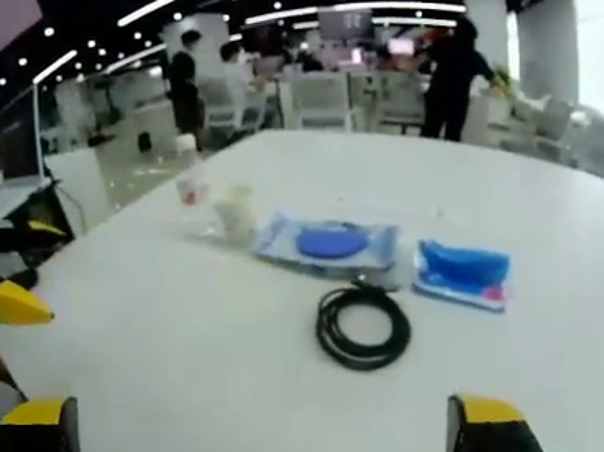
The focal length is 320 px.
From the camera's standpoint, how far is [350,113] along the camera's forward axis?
2452 mm

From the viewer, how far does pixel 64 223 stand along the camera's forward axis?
0.80 m

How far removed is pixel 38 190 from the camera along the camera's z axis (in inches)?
21.54

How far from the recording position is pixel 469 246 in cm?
46.0

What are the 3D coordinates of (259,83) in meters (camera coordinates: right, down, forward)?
(-0.441, -1.670, 3.445)

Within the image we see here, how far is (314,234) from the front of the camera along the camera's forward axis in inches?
19.63

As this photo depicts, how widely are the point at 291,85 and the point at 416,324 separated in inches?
148.61

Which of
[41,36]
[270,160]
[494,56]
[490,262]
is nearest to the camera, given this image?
[490,262]

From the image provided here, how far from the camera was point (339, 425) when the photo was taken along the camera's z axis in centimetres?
23.5

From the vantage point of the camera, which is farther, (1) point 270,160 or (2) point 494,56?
(2) point 494,56

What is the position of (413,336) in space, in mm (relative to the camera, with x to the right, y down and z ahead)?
(124, 116, 318)

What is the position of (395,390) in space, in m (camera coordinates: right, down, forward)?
(0.092, 0.150, 0.262)

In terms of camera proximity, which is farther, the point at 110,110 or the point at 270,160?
the point at 110,110

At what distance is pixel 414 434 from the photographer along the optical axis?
219 millimetres

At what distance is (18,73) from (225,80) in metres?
4.29

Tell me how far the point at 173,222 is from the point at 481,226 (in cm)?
58.8

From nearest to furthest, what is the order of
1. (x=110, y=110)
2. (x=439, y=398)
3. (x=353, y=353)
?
(x=439, y=398), (x=353, y=353), (x=110, y=110)

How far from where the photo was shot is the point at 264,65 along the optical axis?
3.38 metres

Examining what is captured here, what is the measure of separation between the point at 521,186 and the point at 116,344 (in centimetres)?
89.8

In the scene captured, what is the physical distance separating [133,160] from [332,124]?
3.40 m

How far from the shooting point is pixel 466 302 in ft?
1.16

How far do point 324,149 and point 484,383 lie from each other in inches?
32.02

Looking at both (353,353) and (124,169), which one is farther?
(124,169)
